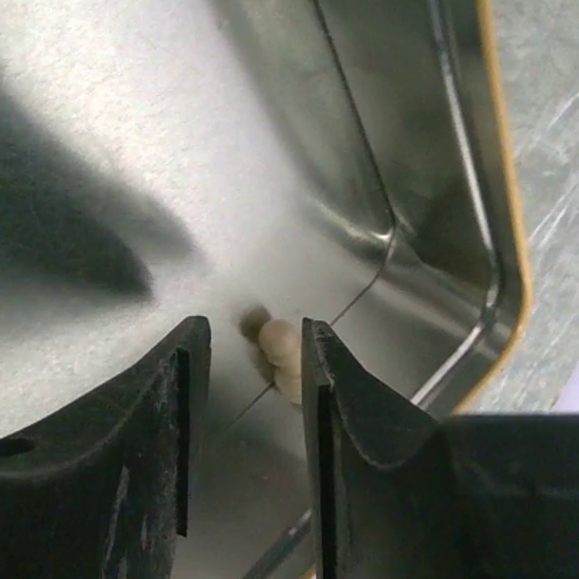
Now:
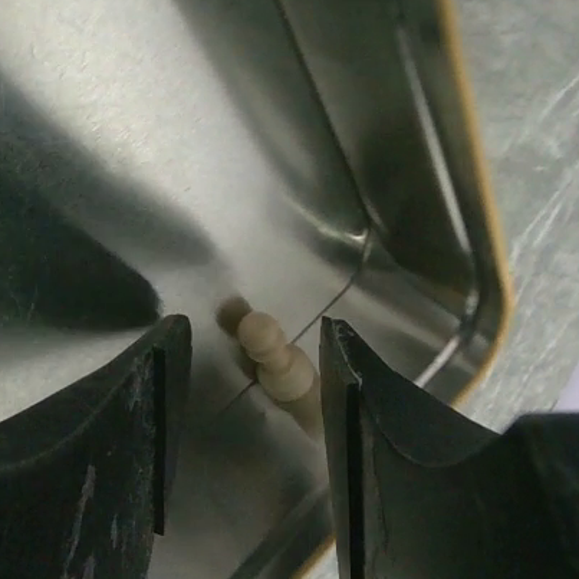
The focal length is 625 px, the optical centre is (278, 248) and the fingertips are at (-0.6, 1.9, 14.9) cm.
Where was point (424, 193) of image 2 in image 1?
[452, 196]
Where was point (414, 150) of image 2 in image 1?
[446, 156]
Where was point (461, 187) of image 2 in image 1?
[489, 191]
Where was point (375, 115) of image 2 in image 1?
[409, 124]
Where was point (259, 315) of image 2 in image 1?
[279, 322]
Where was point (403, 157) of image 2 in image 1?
[433, 163]
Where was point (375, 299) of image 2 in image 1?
[401, 293]
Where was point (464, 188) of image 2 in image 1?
[492, 193]
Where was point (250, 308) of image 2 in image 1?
[270, 317]
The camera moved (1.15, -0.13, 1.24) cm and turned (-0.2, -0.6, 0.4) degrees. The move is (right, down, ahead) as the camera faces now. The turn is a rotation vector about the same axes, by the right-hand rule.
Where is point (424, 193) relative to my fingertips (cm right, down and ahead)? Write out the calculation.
Same point in image 1: (452, 196)
Lens distortion: small
With the camera's turn undone = (452, 196) rotated by (0.2, 0.6, -0.4) degrees = (459, 192)
Disparity in x = 459 - 424 = 35 px
Pixels from centre = 459 - 278 = 181 px
Depth = (focal length * move right - pixels from centre * move ahead) / disparity = (625 * 1.15 - 181 * 1.24) / 35 = (718.75 - 224.44) / 35 = 494.31 / 35 = 14.1 cm
Right of the camera = (x - centre x) * depth / focal length = (424 - 278) * 14.1 / 625 = 3.3 cm
Down from the camera = (y - centre y) * depth / focal length = (193 - 248) * 14.1 / 625 = -1.2 cm
From the fingertips = (right, down, depth) - fingertips = (3.3, -1.2, 14.1) - (-0.6, 1.9, 14.9) = (3.9, -3.1, -0.8) cm
Between the fingers? no
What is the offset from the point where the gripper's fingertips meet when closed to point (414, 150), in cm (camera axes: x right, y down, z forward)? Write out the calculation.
Same point in image 1: (446, 156)
Lens distortion: small
With the camera's turn undone = (446, 156) rotated by (0.2, 0.6, -0.4) degrees = (452, 152)
Disparity in x = 452 - 414 = 38 px
Pixels from centre = 452 - 278 = 174 px
Depth = (focal length * move right - pixels from centre * move ahead) / disparity = (625 * 1.15 - 174 * 1.24) / 38 = (718.75 - 215.76) / 38 = 502.99 / 38 = 13.2 cm
Right of the camera = (x - centre x) * depth / focal length = (414 - 278) * 13.2 / 625 = 2.9 cm
Down from the camera = (y - centre y) * depth / focal length = (150 - 248) * 13.2 / 625 = -2.1 cm
From the fingertips = (right, down, depth) - fingertips = (2.9, -2.1, 13.2) - (-0.6, 1.9, 14.9) = (3.5, -4.0, -1.7) cm
Between the fingers? no
